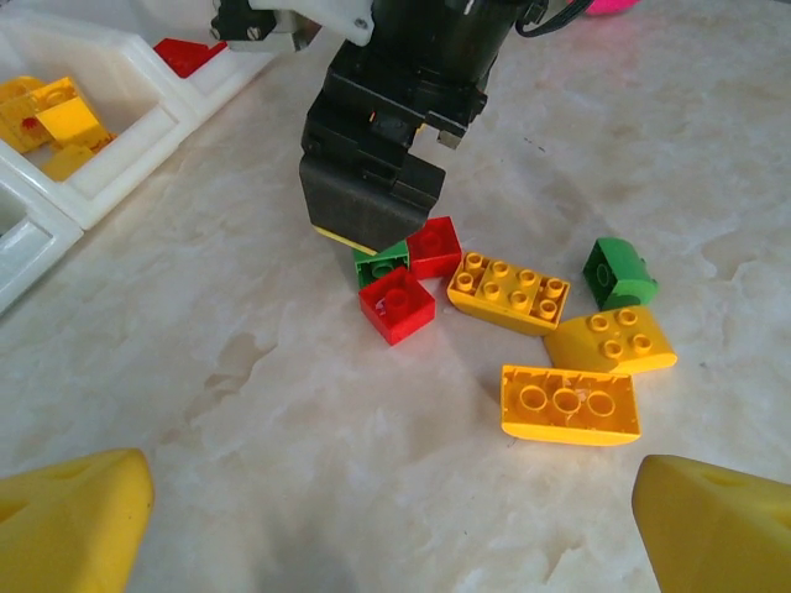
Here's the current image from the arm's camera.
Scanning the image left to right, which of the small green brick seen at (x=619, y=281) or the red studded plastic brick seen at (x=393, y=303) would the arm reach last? the small green brick
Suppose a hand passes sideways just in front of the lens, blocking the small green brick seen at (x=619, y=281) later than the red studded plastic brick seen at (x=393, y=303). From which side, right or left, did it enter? left
